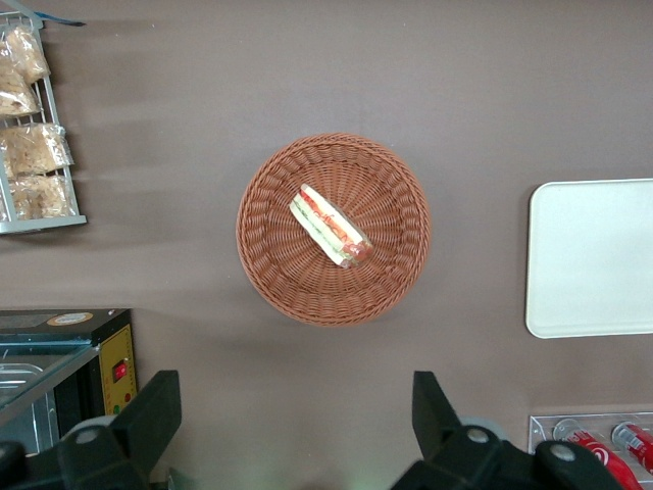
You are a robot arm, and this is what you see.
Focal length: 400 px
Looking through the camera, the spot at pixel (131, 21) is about 57 centimeters away.
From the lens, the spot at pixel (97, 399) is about 55 centimeters away.
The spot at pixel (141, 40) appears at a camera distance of 57 centimeters.
